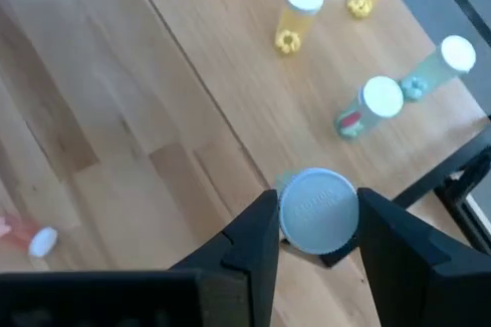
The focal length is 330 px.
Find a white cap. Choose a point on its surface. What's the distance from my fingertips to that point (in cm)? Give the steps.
Where the fingertips would meet: at (320, 202), depth ≈ 10.9 cm
White cap: at (317, 202), depth ≈ 10.2 cm
Ahead = object depth - fingertip depth = 10.2 - 10.9 = -0.7 cm
Right of the fingertips ≈ -0.2 cm
Down from the fingertips ≈ -0.1 cm
Straight-line distance = √(ahead² + right² + down²) = √((-0.7)² + (-0.2)² + (-0.1)²) = 0.7 cm
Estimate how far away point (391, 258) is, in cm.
7.5
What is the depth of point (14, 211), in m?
0.323
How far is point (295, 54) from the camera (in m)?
0.266
